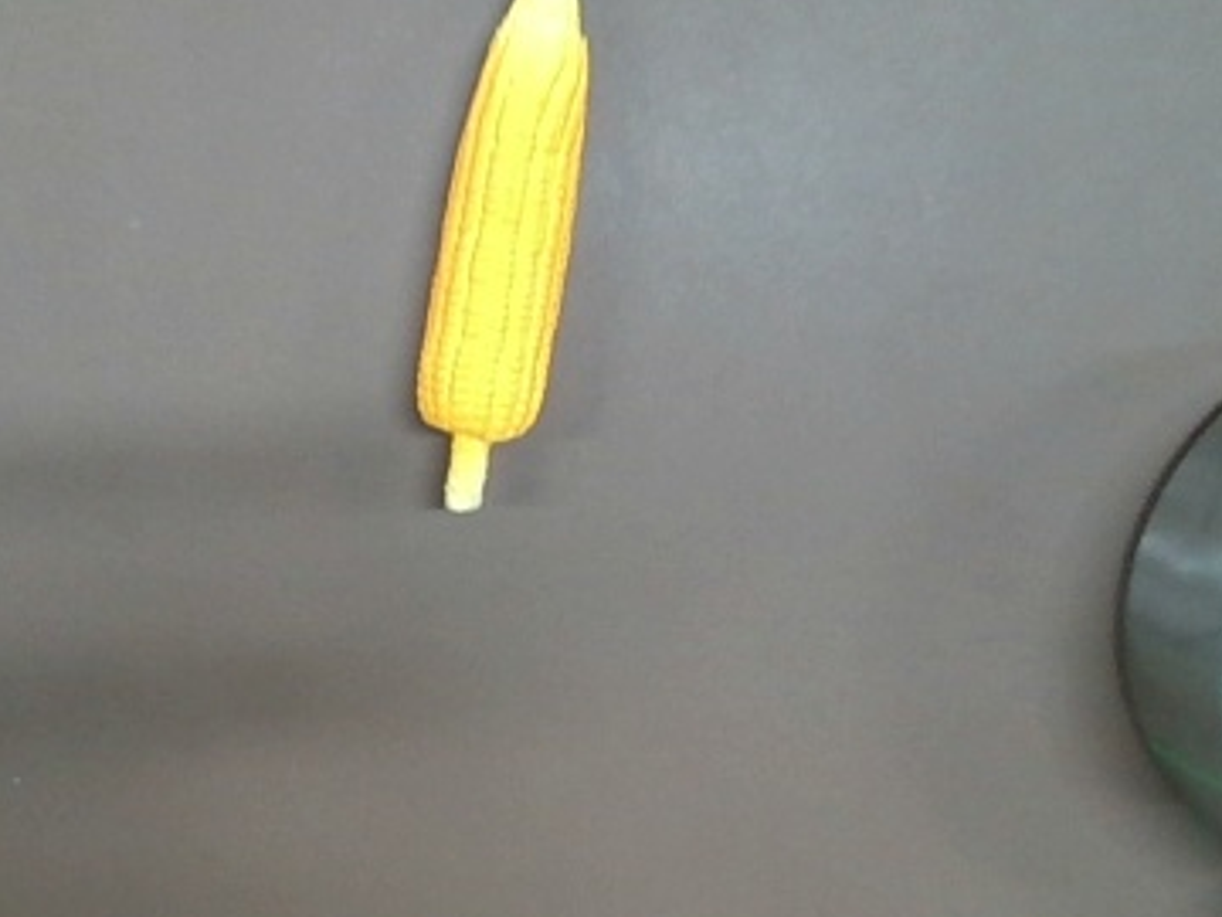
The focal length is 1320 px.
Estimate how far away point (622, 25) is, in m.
0.497
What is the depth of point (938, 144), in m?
0.501
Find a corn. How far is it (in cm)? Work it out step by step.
Position in the image: (514, 185)
Opposite edges: (447, 217), (568, 238)
Size in pixels = √((568 - 447)² + (238 - 217)²) = 123 px
True size ≈ 4.5 cm
Depth = focal length × true size / size in pixels = 1320 × 4.5 / 123 = 48.3 cm
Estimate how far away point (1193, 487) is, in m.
0.505
